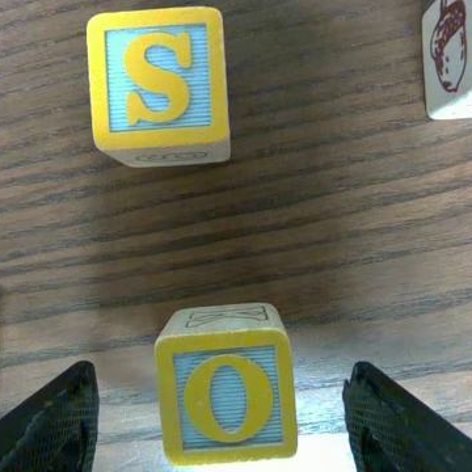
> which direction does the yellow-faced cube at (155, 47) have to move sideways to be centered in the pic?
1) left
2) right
2)
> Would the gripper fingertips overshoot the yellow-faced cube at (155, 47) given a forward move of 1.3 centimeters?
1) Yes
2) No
2)
